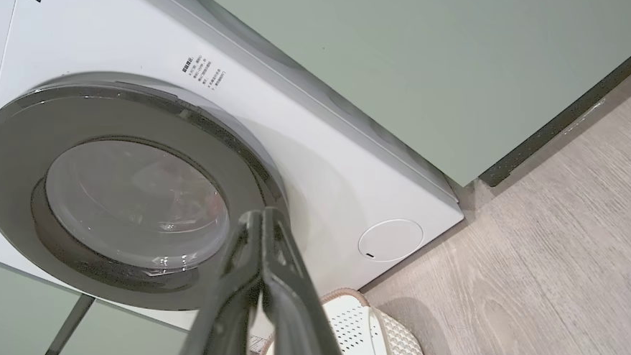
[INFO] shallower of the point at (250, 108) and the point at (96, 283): point at (250, 108)
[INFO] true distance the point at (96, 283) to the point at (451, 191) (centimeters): 65.7
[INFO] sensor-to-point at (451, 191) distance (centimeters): 64.2
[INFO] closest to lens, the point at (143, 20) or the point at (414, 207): point at (143, 20)
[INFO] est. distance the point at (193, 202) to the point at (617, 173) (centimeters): 61.8
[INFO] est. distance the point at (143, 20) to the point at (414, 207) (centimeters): 48.0
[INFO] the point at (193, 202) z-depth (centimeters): 57.9
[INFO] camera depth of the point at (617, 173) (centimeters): 52.3
